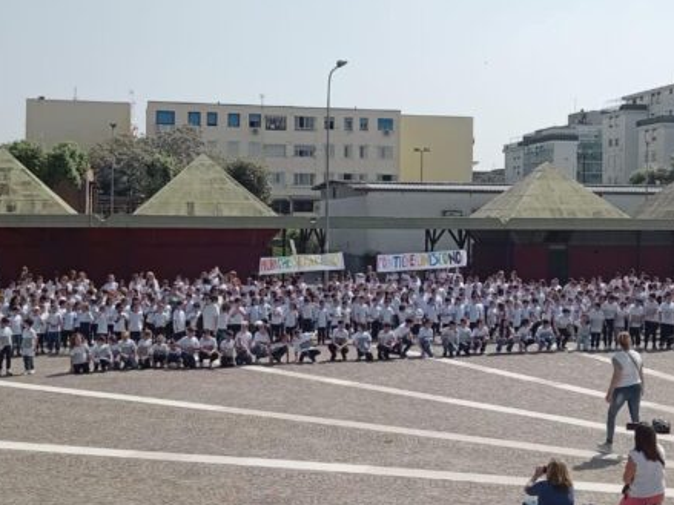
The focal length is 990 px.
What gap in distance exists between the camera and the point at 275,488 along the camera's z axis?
41.6 ft

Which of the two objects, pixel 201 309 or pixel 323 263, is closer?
pixel 201 309

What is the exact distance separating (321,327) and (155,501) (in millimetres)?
15227

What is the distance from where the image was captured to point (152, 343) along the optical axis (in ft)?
78.5

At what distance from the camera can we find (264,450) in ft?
48.9

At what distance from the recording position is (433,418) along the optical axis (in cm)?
1776

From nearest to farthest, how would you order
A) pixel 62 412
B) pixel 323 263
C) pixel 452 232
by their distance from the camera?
pixel 62 412, pixel 323 263, pixel 452 232

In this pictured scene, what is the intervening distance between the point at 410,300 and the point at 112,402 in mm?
11119

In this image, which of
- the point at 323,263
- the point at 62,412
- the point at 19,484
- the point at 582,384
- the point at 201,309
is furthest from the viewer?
the point at 323,263

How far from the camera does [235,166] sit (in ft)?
232

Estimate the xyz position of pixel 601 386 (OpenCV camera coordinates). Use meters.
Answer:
(5.82, 2.94, 21.74)

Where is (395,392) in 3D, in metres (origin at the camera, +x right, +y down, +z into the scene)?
(1.21, 2.89, 20.54)

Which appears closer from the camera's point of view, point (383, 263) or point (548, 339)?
point (548, 339)

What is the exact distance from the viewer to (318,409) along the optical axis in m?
18.5

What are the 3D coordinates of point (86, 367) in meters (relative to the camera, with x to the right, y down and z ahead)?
(-5.69, 2.62, 22.75)

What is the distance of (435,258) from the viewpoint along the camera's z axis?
1347 inches

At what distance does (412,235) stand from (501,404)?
34.0 m

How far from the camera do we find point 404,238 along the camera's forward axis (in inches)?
2060

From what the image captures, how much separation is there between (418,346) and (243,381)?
6981 mm

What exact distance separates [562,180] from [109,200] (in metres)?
34.4

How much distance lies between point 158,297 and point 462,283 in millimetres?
9643

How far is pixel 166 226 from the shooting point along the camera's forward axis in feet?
121

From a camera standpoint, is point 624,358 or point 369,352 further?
point 369,352
